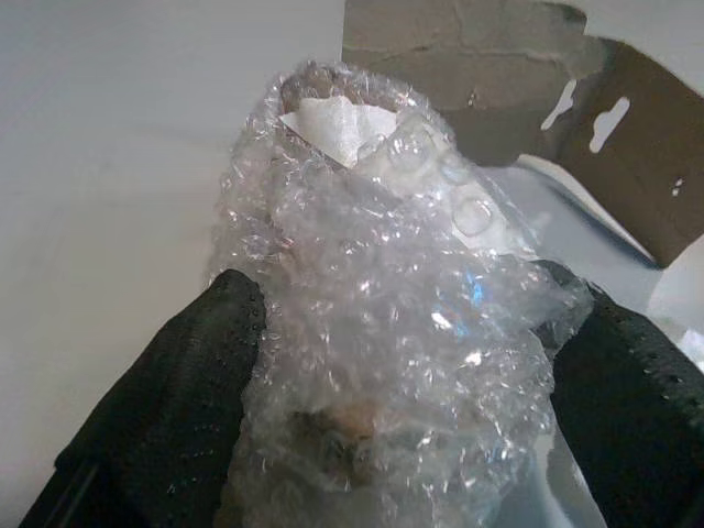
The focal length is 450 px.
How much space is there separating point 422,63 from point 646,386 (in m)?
0.117

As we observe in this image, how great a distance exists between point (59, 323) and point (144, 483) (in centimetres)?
8.4

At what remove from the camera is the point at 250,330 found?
8.2cm

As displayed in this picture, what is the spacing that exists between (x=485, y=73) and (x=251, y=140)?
0.085 m

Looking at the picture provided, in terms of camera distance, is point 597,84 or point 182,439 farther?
point 597,84

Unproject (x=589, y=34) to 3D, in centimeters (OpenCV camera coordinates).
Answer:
(7.5, -7.4, 14.3)

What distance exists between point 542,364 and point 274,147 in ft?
0.235

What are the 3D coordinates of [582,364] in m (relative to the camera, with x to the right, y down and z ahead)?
(0.038, 0.017, 0.076)

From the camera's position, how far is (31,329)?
119 millimetres

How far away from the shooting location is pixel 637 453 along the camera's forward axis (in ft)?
0.216

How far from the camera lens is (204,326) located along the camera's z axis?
7.2 cm

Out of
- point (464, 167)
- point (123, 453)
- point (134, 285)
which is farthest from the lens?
point (134, 285)

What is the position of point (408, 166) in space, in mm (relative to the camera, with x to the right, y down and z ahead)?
(11, -20, 92)

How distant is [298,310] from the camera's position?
3.16 inches

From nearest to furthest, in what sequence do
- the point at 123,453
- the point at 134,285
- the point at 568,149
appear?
the point at 123,453
the point at 134,285
the point at 568,149

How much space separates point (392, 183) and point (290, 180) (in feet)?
0.070

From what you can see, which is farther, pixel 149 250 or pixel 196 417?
pixel 149 250

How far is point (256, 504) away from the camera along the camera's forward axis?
7.8 centimetres

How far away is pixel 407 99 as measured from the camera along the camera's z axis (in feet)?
0.346

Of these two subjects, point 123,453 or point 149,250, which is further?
point 149,250

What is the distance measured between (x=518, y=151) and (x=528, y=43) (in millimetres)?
41

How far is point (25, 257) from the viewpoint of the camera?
13.6 centimetres

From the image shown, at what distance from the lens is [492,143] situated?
0.166m
